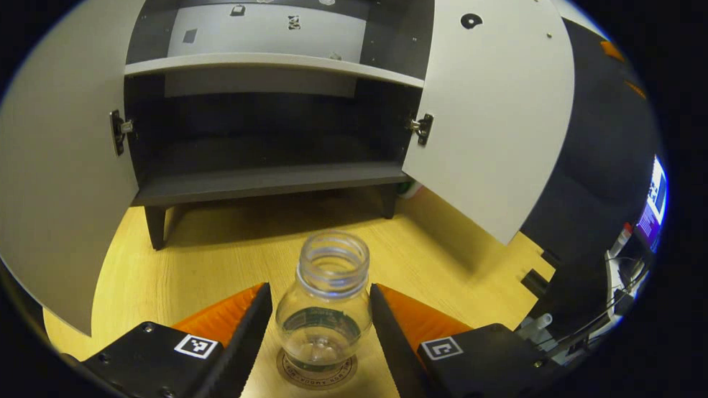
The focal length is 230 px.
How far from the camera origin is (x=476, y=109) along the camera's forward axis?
0.842 feet

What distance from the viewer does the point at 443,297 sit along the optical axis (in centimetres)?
30.2

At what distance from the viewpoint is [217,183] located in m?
0.258

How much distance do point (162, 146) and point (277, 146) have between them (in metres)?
0.247

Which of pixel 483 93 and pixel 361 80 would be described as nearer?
pixel 483 93

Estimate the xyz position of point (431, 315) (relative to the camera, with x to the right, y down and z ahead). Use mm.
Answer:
(44, 70, 104)

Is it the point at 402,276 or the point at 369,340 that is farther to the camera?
the point at 402,276

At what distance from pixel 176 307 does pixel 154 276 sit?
73mm

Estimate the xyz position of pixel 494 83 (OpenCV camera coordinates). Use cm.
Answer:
(19.0, -16.5, 22.3)

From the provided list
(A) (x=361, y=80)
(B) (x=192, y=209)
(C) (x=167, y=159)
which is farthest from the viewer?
(A) (x=361, y=80)

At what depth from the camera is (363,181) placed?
0.336 m

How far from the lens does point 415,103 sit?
0.346 m

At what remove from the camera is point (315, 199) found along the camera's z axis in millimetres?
465

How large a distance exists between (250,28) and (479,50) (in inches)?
18.23

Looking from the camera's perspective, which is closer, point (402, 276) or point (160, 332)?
point (160, 332)

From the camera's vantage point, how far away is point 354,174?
1.125 ft

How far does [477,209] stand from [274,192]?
10.65 inches

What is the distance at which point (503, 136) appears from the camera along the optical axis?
235 mm

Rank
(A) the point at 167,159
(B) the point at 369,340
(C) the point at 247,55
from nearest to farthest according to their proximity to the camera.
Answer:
1. (C) the point at 247,55
2. (B) the point at 369,340
3. (A) the point at 167,159

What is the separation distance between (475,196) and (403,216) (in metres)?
0.199

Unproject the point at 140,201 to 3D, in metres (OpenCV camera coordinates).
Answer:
(-0.265, 0.006, 0.196)

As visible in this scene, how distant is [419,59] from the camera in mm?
337

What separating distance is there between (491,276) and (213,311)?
1.407 ft
